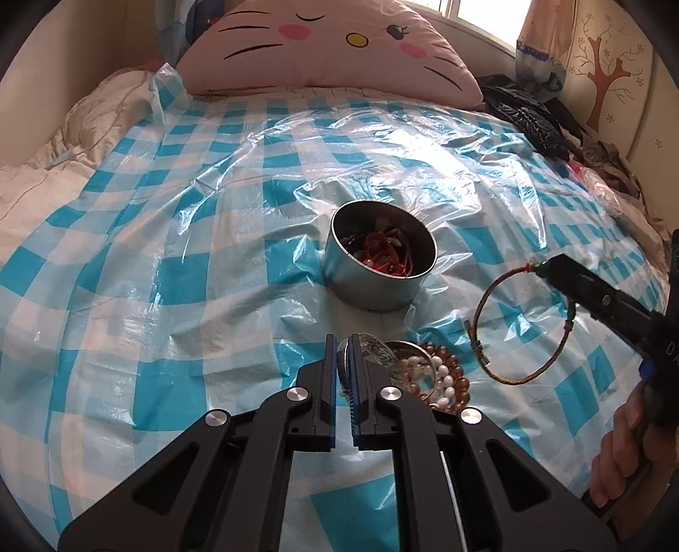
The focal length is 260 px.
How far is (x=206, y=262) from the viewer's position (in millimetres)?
222

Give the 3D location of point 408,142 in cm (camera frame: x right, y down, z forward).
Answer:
(14.4, -27.3, 46.9)

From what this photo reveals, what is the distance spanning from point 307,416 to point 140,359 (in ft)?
0.51

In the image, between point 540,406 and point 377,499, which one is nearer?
point 377,499

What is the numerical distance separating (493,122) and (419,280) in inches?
34.59

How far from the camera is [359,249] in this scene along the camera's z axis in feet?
0.84

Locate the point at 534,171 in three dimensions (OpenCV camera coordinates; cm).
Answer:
(54.5, -29.1, 52.7)

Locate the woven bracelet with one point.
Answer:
[526, 323]

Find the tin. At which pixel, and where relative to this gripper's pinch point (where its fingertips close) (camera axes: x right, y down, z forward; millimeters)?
[374, 289], offset (29, -25, 72)

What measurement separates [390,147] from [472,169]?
0.18m

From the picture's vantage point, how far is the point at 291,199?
0.28 meters

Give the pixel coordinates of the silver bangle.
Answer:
(374, 346)

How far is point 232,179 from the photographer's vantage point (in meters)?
0.31

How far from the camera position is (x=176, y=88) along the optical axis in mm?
434

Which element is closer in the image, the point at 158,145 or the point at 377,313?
the point at 377,313

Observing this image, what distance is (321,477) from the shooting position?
0.11 metres

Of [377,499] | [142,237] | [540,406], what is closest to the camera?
[377,499]

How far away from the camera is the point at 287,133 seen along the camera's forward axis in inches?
18.04

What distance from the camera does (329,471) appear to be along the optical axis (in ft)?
0.36

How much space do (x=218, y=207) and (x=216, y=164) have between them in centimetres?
11.5

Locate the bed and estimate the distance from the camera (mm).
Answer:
(170, 255), 220 mm
